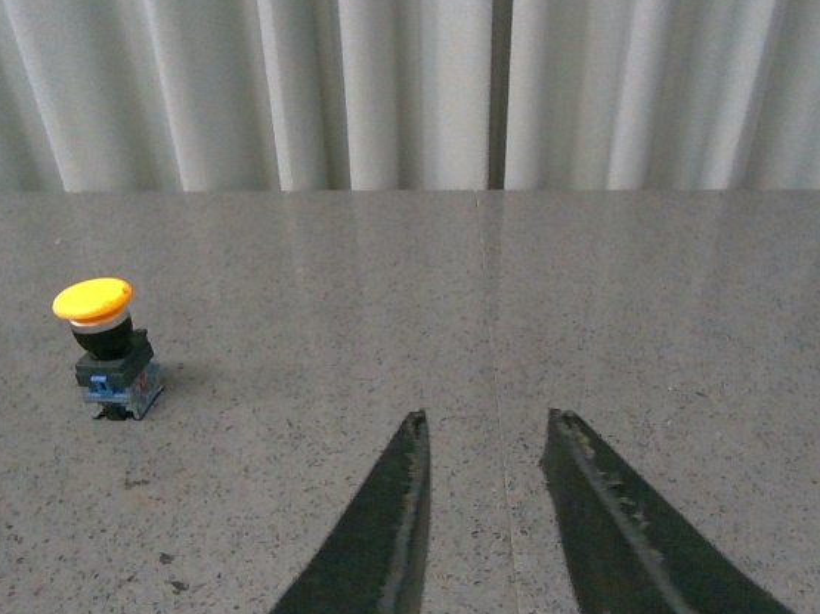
my fingertips and the yellow cap, less than 13 cm apart? Return a boolean.
Answer: False
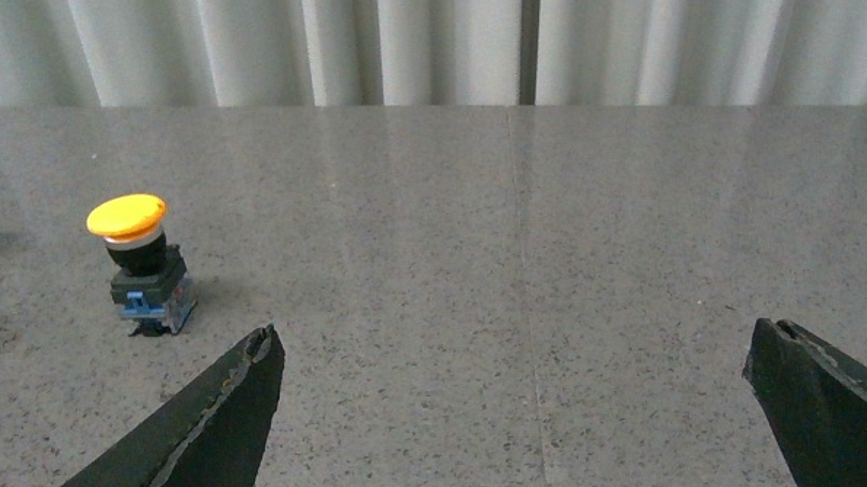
my fingertips and the yellow cap, less than 50 cm apart? Return a boolean.
Answer: True
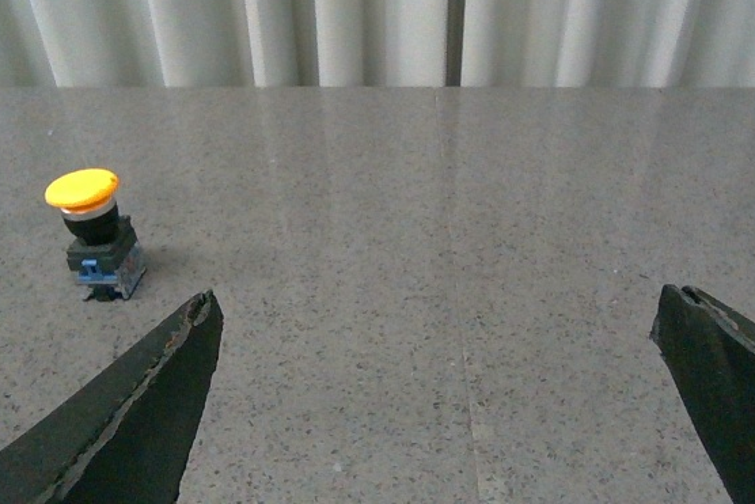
my fingertips and the yellow cap, less than 10 cm apart? Return a boolean.
Answer: False
